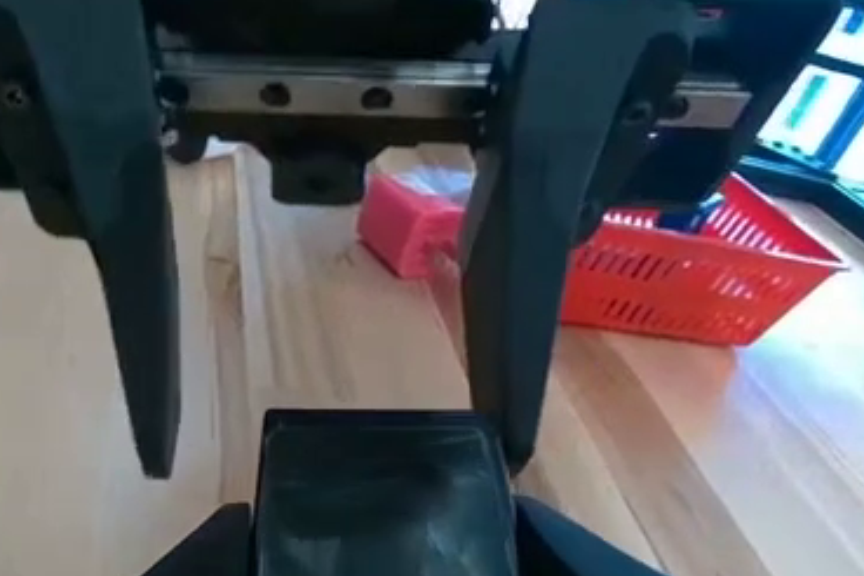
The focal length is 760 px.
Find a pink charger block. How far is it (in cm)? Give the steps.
Pixel: (409, 222)
Endpoints: (391, 268), (420, 194)
Size in the image = sqrt((420 - 391)**2 + (268 - 194)**2) = 79 px
True size ~ 3.5 cm
Distance from the camera = focal length * true size / size in the image = 760 * 3.5 / 79 = 33.7 cm
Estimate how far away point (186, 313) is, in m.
0.29
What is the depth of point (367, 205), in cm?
35.7
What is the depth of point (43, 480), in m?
0.21
